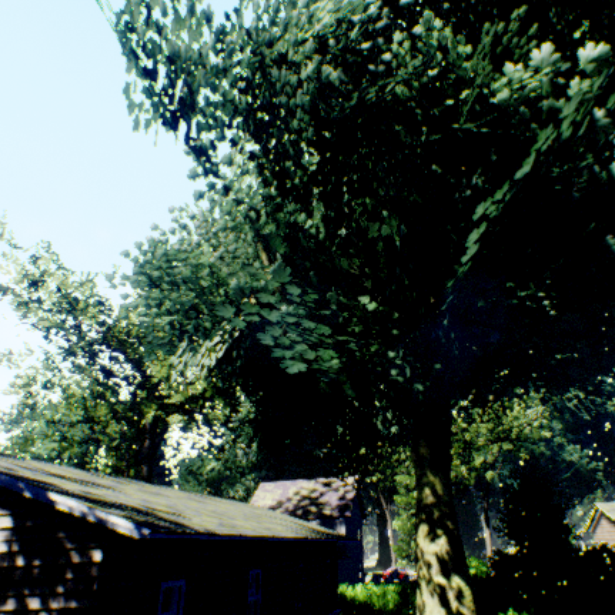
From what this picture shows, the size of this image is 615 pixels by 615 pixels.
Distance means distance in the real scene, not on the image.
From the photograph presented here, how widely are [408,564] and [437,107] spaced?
7722cm

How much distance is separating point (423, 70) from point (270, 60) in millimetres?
3117

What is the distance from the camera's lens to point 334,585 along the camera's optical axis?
24.0 metres

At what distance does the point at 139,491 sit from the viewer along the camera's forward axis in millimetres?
14042

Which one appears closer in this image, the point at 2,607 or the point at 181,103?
the point at 2,607

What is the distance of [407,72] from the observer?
29.6 feet

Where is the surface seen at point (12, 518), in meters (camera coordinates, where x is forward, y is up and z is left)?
(9.52, -4.18, 5.69)

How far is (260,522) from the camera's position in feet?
52.6

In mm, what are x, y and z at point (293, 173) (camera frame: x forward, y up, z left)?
(10051, 2834, 229)

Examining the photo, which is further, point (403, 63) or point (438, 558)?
point (438, 558)

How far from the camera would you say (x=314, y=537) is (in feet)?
56.0

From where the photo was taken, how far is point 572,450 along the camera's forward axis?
68.8 m

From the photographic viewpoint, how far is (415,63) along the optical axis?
873 centimetres

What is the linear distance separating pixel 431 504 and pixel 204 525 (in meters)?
8.33

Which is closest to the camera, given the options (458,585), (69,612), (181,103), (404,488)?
(69,612)

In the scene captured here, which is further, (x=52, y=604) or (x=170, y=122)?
(x=170, y=122)

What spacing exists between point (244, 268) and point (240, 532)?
8615 mm

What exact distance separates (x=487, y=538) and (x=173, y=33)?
55.9 metres

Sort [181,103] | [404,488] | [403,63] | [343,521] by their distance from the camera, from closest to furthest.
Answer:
[403,63]
[181,103]
[343,521]
[404,488]

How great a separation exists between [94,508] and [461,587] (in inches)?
452

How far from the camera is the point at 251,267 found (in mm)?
16698

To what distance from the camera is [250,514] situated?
1876cm

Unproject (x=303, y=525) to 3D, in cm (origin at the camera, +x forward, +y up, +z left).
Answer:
(2204, -1077, 10)
